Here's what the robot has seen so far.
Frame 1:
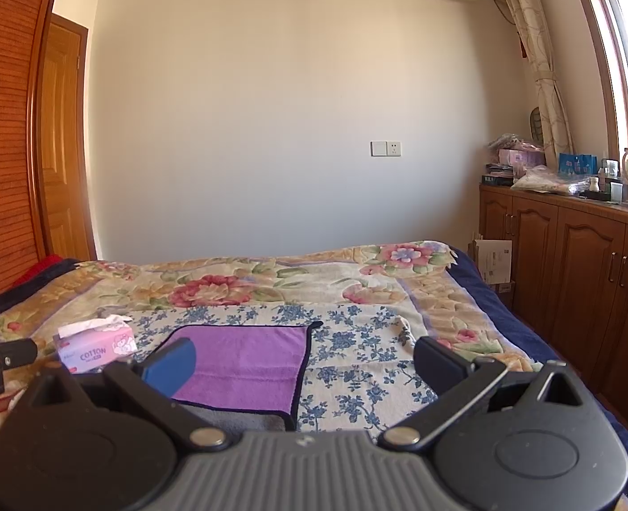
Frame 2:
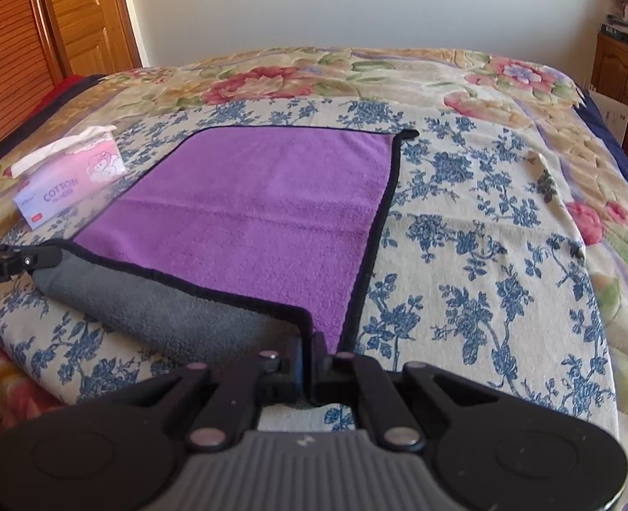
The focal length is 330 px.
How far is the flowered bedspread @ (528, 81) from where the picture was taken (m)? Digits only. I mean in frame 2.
0.60

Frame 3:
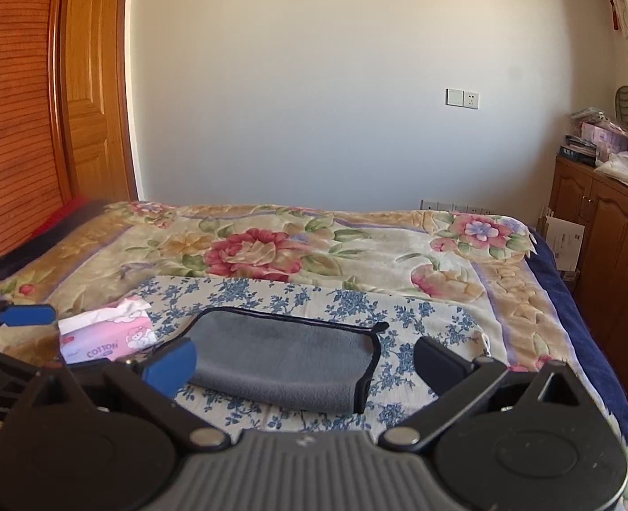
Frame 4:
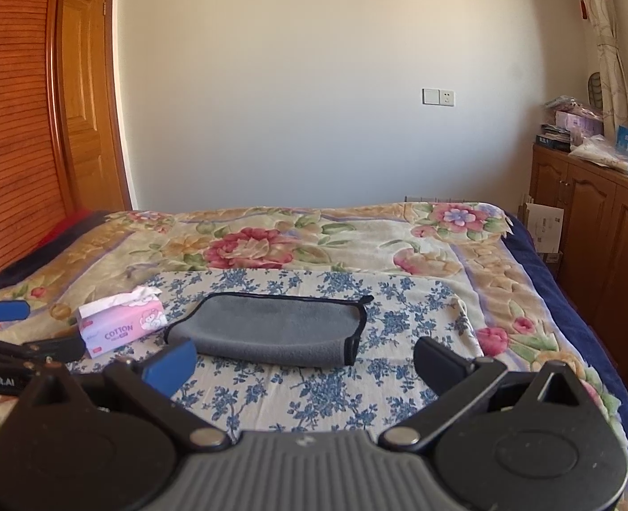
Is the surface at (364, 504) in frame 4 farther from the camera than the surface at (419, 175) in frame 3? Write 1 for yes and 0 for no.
0

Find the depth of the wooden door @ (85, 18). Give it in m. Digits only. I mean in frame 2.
1.09

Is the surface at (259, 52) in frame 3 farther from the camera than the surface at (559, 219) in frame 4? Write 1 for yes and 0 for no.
1

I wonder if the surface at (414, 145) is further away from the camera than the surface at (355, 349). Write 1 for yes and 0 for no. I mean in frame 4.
1

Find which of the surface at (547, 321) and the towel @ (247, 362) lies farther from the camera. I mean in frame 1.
surface at (547, 321)

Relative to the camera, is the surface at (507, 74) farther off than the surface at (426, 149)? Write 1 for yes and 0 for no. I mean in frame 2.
1

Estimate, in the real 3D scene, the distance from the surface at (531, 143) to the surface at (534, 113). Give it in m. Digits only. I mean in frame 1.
0.37

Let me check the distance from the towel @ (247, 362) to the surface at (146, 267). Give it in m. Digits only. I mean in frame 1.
0.86

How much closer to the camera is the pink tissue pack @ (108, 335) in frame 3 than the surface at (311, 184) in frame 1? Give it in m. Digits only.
1.47

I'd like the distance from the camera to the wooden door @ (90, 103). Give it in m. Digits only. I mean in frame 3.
1.43

